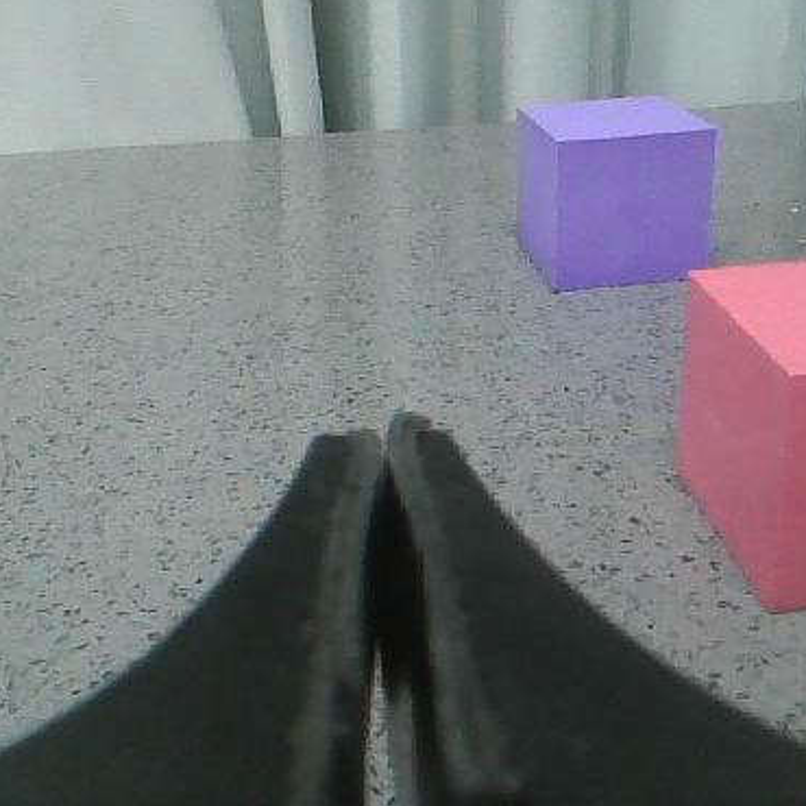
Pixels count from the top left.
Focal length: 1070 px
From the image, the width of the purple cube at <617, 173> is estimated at 7.7 cm.
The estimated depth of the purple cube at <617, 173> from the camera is 39.5 cm.
